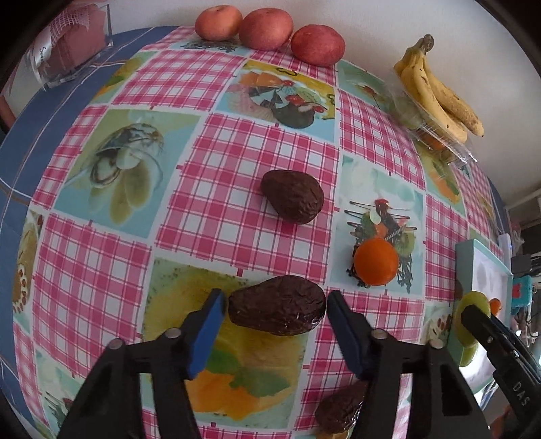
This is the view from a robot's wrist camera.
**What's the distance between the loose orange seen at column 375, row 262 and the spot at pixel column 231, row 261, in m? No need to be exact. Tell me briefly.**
They're about 0.10 m apart.

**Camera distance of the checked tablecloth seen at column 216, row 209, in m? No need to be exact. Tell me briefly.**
That's 0.14 m.

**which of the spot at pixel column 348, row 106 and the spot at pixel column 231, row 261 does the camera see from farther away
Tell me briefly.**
It's the spot at pixel column 348, row 106.

